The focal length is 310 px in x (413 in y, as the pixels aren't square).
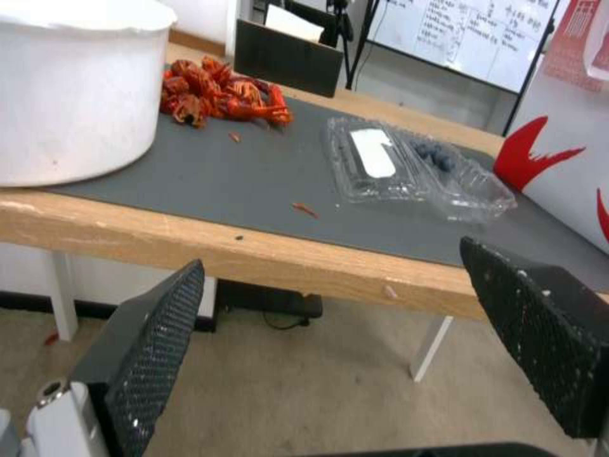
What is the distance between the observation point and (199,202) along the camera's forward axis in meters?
0.26

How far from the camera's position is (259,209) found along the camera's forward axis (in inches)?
10.77

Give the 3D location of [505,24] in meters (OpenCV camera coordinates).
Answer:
(1.659, -1.271, 2.505)

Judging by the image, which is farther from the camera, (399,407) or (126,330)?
(399,407)

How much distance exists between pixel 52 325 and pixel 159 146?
1040mm

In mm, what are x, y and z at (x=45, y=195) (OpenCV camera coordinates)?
(-179, -18, 211)

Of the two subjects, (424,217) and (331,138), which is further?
(331,138)

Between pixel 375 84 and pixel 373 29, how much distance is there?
0.41m

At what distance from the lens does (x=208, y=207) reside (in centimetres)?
25.4

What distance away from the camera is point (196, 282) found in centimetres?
11.1

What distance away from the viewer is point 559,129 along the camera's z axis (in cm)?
46.3

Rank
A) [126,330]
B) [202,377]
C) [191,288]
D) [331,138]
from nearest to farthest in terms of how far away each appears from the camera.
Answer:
1. [126,330]
2. [191,288]
3. [331,138]
4. [202,377]

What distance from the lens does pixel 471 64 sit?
2.61 meters

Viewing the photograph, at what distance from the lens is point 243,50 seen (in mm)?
629

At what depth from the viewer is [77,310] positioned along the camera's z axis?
1044mm

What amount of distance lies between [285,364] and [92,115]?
1015mm

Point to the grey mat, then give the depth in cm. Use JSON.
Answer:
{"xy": [254, 185], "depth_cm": 30.4}

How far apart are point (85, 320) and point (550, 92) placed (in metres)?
1.35
